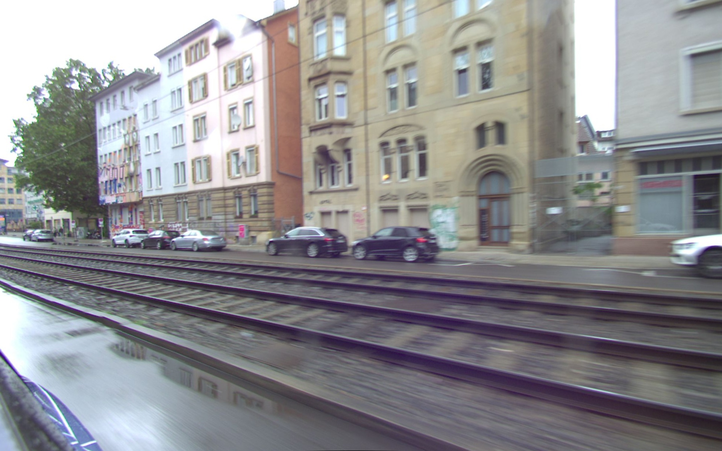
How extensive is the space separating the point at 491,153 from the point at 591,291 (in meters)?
10.9

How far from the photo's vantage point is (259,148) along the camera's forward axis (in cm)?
2647

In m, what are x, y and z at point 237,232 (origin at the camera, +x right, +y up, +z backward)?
(-9.10, -0.62, -28.80)

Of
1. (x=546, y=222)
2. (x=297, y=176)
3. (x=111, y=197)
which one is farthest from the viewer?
(x=111, y=197)

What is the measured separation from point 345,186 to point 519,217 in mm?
9644

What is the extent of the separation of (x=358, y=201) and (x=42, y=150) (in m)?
44.9

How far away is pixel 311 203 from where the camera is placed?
2347 centimetres

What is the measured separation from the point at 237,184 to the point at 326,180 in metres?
9.10

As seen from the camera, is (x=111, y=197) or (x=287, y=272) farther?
(x=111, y=197)

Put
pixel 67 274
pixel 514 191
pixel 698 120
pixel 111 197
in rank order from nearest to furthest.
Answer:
pixel 67 274 → pixel 698 120 → pixel 514 191 → pixel 111 197

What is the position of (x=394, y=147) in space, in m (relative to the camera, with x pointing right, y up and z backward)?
(2.03, 3.89, -19.61)

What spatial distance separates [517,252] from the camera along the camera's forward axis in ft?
50.5

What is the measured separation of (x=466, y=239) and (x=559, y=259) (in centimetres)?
455

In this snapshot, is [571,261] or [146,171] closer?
[571,261]

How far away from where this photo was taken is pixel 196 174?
3145cm

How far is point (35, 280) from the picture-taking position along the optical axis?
30.2 ft

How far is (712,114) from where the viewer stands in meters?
12.3

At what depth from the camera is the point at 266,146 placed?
85.9 feet

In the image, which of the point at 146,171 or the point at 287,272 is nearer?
the point at 287,272

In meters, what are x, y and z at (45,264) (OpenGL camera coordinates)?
(-11.29, -1.43, -13.66)

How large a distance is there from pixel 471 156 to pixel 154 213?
103ft

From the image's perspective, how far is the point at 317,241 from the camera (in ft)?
58.9

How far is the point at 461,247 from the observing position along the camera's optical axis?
17.5m
